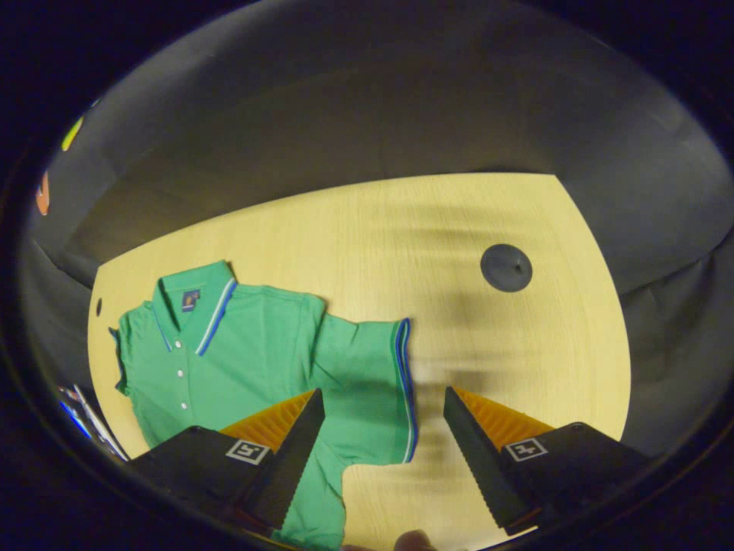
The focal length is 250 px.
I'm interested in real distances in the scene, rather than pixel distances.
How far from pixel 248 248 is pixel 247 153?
13.7 centimetres

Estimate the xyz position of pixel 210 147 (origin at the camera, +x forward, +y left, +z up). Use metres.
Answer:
(0.171, 0.156, 0.142)

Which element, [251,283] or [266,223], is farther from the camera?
[266,223]

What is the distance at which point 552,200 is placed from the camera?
24.0 centimetres

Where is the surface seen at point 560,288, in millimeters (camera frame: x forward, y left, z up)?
(195, -199, -13)

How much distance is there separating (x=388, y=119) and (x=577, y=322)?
28.8 cm

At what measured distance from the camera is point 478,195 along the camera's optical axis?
261 mm

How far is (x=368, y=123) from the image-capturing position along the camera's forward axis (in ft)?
0.595

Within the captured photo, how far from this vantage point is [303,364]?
0.681 ft

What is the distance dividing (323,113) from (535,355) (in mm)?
307

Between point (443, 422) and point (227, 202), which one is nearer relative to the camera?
point (443, 422)

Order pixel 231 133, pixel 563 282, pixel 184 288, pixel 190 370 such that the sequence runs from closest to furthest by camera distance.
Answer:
pixel 231 133 < pixel 563 282 < pixel 190 370 < pixel 184 288

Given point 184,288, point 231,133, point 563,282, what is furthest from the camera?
point 184,288

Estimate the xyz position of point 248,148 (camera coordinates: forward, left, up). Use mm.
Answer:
(190, 120, 142)

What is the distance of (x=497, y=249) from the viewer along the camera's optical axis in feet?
0.744

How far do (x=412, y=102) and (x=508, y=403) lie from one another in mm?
306

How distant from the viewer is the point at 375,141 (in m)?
0.208

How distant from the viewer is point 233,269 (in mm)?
276

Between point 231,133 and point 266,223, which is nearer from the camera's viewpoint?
point 231,133

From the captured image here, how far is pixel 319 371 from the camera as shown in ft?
0.678

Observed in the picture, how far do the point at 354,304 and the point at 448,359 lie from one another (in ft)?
0.338

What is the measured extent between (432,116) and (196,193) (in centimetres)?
29.4

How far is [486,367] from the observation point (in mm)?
181
